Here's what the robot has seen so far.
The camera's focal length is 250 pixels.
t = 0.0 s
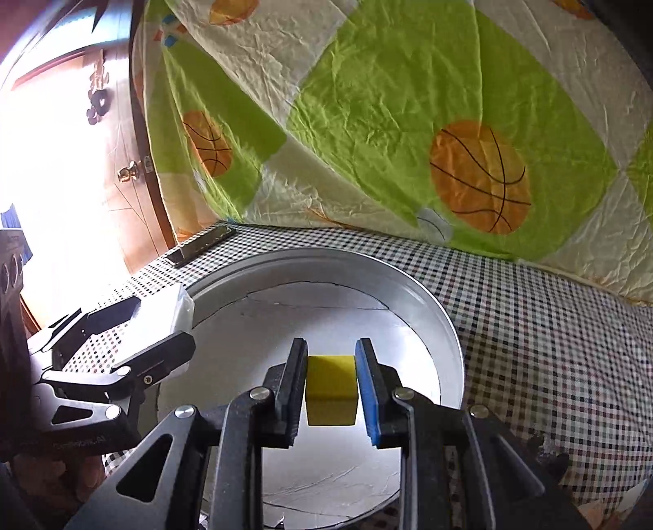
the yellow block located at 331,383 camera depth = 9.7 cm
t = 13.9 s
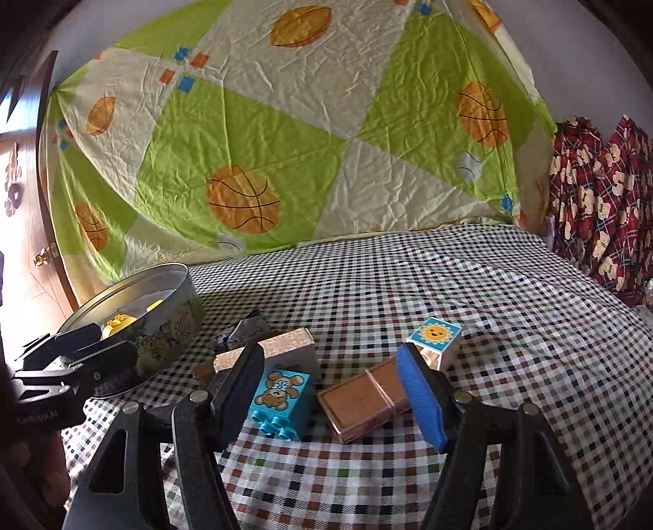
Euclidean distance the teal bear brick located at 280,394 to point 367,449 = 6.8 cm
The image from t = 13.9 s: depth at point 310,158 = 44.9 cm
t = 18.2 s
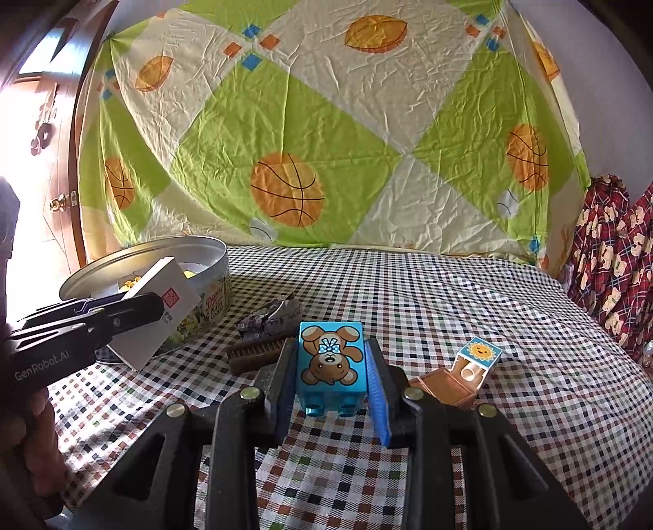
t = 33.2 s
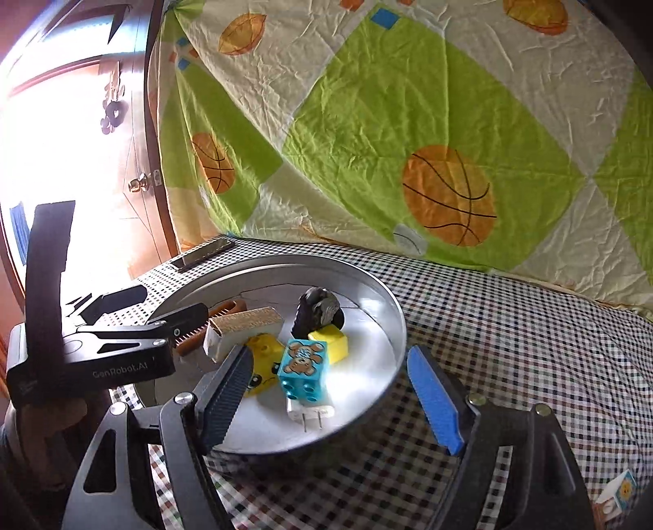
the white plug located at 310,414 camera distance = 18.3 cm
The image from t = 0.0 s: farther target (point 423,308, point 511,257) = point 511,257
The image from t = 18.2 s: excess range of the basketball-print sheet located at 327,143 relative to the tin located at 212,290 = 18.6 cm
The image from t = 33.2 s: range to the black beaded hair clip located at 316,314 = 23.6 cm
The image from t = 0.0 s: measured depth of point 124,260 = 101.9 cm
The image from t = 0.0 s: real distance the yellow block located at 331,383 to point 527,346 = 24.9 cm
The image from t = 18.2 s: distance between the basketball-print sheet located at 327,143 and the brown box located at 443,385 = 45.6 cm
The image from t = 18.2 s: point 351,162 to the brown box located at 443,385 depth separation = 28.9 cm
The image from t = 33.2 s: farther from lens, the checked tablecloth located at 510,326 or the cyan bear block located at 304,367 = the checked tablecloth
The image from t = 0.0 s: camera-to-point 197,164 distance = 47.8 cm
